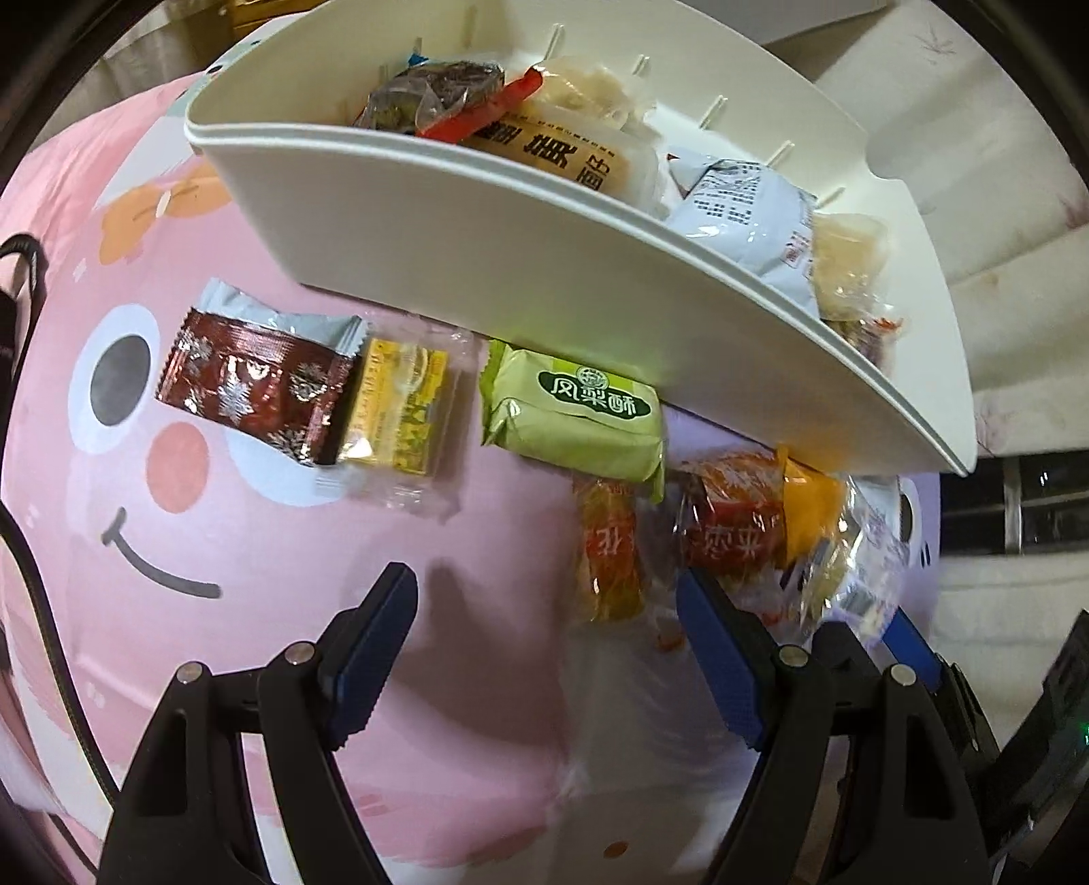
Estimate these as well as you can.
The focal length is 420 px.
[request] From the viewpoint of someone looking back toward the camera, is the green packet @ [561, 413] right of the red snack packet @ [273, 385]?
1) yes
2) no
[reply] 2
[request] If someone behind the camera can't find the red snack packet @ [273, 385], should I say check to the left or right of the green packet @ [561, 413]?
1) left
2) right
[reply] 1
